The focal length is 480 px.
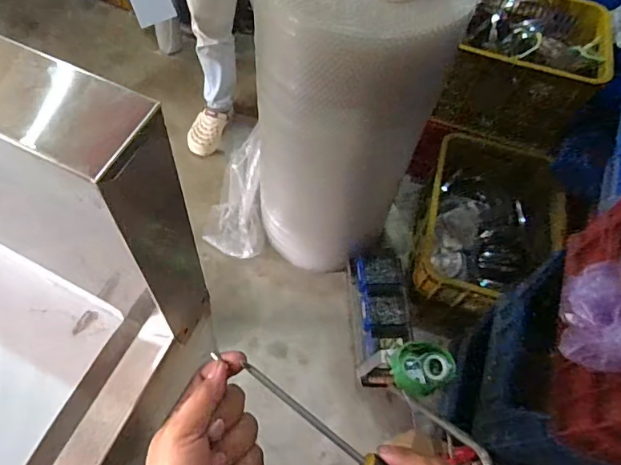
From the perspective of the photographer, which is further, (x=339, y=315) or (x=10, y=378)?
(x=339, y=315)

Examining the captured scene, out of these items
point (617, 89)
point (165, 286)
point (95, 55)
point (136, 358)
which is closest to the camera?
point (165, 286)

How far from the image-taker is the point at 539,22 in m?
1.44

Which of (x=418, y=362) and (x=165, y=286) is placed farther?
(x=418, y=362)

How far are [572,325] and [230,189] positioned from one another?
3.977ft

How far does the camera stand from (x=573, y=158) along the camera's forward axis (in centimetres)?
148.7

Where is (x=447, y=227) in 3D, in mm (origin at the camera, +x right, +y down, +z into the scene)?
(380, -21, 1415)

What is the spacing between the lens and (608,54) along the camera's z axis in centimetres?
135.5

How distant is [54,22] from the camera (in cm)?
218.6

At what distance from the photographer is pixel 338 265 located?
158.9 cm

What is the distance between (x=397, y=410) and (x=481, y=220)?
64.4 centimetres

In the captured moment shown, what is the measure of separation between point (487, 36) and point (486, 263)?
662 mm

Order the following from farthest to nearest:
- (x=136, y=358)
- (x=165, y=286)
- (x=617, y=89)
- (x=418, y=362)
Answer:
(x=617, y=89), (x=418, y=362), (x=136, y=358), (x=165, y=286)

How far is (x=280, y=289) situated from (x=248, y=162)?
1.543 feet

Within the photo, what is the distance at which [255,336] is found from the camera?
1538mm

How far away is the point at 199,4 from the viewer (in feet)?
4.41

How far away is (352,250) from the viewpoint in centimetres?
155.1

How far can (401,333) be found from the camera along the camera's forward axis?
1521 millimetres

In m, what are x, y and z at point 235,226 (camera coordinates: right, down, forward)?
(-0.263, -0.027, 1.654)

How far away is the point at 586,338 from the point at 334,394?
35.61 inches

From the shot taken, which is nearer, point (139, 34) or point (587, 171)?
point (587, 171)

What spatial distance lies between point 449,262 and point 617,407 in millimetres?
768

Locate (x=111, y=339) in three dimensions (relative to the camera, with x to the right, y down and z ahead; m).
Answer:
(-0.183, 0.096, 0.440)
